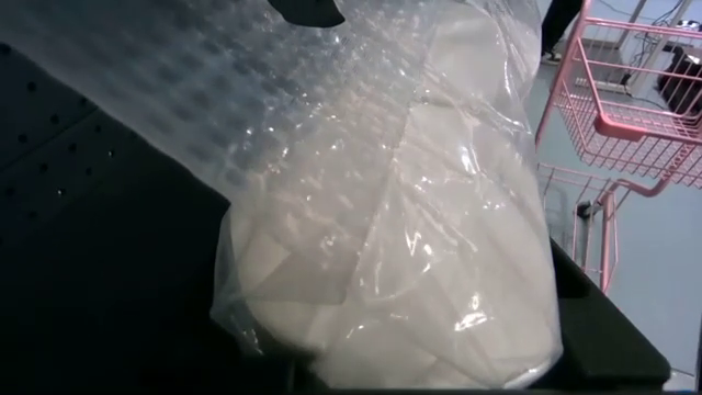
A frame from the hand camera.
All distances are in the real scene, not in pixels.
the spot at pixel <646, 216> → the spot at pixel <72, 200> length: 183.6 centimeters
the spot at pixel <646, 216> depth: 145.4 centimeters
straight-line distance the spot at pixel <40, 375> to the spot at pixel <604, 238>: 153.0 centimeters
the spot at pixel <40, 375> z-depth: 20.5 centimeters
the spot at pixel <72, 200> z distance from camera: 27.8 centimeters
